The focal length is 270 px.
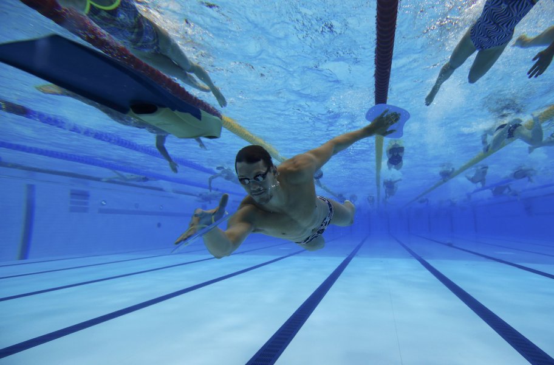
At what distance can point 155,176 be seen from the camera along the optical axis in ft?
51.3

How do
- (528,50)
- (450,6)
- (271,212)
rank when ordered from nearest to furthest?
(271,212)
(450,6)
(528,50)

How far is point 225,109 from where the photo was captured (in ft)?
27.2

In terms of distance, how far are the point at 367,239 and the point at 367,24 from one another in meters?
17.3

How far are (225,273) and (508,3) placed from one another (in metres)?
7.11

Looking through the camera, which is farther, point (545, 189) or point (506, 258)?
point (545, 189)

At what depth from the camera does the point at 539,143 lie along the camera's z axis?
8484 mm

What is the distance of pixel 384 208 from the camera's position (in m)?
38.4

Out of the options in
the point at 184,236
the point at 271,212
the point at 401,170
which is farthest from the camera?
the point at 401,170

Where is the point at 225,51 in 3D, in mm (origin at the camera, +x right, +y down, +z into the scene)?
(-1075, -2742, 5555)

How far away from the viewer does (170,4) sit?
4.39 m

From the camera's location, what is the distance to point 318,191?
24672 millimetres

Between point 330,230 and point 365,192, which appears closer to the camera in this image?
point 365,192

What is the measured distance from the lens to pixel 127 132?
10.2 meters

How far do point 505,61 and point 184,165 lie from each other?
12783 millimetres

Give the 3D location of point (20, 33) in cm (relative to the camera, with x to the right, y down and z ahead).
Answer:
(-493, -287, 510)

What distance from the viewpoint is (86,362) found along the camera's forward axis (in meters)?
2.51

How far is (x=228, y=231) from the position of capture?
102 inches

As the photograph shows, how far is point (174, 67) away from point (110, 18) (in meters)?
1.39

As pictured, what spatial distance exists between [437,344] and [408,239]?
62.0ft

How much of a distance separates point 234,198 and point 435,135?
20.0 m

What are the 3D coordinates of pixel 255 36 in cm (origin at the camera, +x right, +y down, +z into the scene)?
(-42, -282, 513)

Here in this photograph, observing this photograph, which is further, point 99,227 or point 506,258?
point 99,227
